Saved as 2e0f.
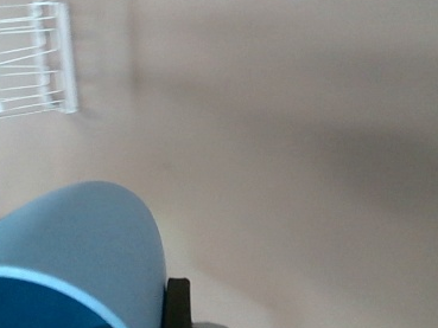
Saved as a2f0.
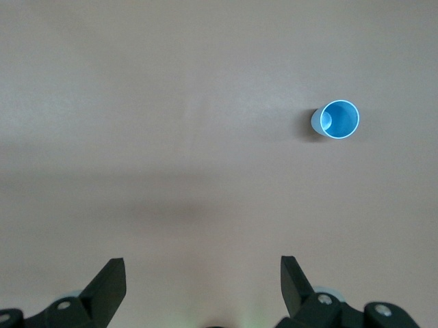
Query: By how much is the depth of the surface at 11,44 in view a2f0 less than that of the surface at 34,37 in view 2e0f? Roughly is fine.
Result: 14 in
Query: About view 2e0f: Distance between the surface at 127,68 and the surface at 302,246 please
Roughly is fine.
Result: approx. 17 in
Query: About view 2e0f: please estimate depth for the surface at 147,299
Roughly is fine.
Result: approx. 5 in
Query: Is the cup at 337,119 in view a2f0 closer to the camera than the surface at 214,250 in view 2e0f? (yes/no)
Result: yes
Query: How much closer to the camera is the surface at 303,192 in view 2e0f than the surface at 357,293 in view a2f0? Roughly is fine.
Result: 4 in
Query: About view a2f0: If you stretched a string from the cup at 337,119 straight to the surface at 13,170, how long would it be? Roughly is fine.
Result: approx. 32 in
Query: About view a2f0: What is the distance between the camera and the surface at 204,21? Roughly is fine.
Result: approx. 24 in
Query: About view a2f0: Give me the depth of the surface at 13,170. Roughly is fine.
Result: approx. 27 in
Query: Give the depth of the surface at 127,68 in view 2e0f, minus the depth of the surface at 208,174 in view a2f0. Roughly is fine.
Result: 5 in
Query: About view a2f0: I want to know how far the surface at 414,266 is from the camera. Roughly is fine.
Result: approx. 27 in
